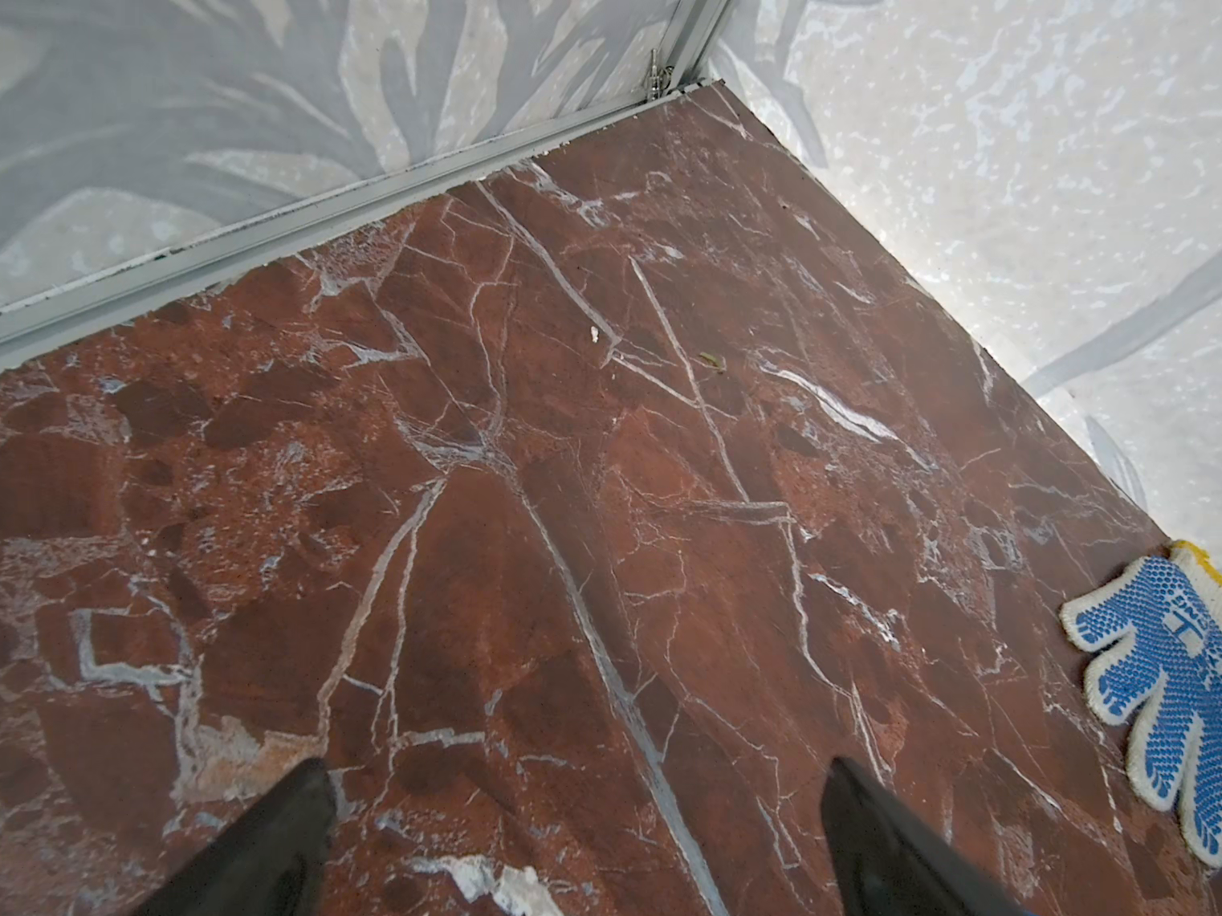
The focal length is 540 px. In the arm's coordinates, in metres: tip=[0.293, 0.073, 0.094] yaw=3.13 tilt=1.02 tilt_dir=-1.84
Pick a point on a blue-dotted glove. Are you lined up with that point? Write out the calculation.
Blue-dotted glove: at (1176, 664)
Spot straight below the gripper: (459, 795)
Error right in the image ≈ 0.435 m
Error up in the image ≈ 0.063 m
Image right, in the arm's axes = (cos(yaw), sin(yaw)) = (cos(3.13), sin(3.13)) = (-1.000, 0.012)
Image up, in the arm's axes = (-sin(yaw), cos(yaw)) = (-0.012, -1.000)
Move = error right · image right + error up · image up = 0.435 · (-1.000, 0.012) + 0.063 · (-0.012, -1.000) = (-0.436, -0.058) m
Goal = tip + move = (0.293, 0.073) + (-0.436, -0.058) = (-0.143, 0.015) m
Length of the move = √((-0.436)² + (-0.058)²) = 0.440 m
Lined up (within 0.02 m)? 0.440 ≥ 0.02, so no
